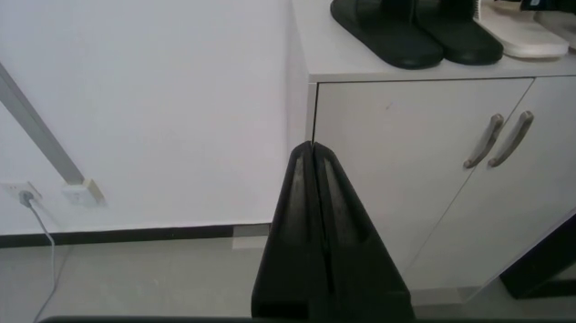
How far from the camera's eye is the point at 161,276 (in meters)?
0.97

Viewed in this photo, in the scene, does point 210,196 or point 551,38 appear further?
point 210,196

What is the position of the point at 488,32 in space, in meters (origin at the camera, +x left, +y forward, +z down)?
(-0.264, 0.387, -0.171)

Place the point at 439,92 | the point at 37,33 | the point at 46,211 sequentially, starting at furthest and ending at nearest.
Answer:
1. the point at 46,211
2. the point at 37,33
3. the point at 439,92

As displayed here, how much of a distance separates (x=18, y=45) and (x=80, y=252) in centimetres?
72.3

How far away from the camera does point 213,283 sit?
971 mm

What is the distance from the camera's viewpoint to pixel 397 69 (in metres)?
0.34

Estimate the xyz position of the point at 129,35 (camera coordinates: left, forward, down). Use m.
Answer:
(0.316, 0.582, -0.252)

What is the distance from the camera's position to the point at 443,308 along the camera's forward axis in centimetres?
94.0

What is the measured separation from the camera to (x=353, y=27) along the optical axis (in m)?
0.40

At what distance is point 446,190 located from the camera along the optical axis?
1.686 feet

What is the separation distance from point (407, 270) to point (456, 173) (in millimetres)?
366

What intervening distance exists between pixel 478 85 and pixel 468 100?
2.2 cm

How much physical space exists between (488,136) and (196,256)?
938mm

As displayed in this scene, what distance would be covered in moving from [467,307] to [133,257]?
114.5 centimetres

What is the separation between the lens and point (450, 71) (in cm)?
35.2

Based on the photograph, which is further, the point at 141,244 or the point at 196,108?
the point at 141,244

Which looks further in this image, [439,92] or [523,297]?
[523,297]

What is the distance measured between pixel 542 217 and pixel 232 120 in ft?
2.37

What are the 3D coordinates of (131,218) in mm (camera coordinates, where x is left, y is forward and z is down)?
(518, 961, 190)

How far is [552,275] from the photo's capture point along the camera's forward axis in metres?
0.83

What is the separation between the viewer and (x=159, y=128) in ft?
2.40

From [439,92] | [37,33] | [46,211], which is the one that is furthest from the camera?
[46,211]
